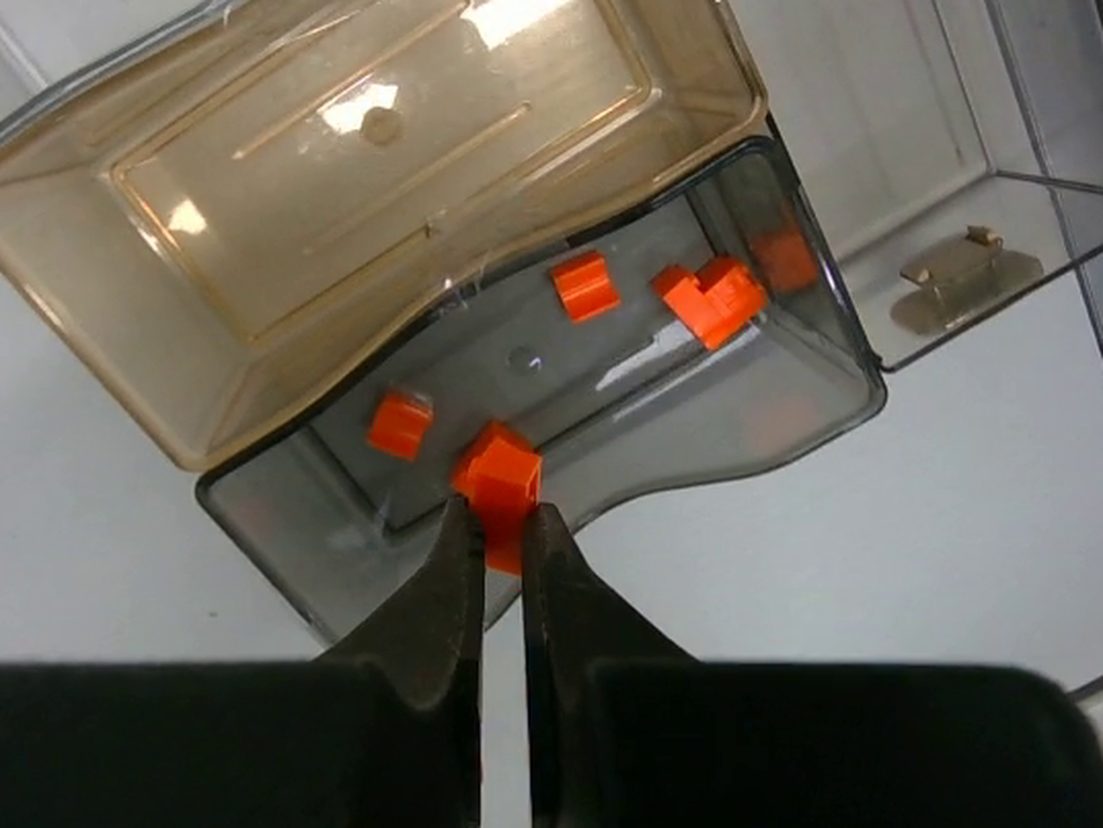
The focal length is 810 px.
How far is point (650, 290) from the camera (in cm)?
25.4
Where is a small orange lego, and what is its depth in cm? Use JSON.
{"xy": [584, 286], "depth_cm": 24.4}
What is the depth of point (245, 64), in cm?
21.8
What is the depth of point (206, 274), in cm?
23.9
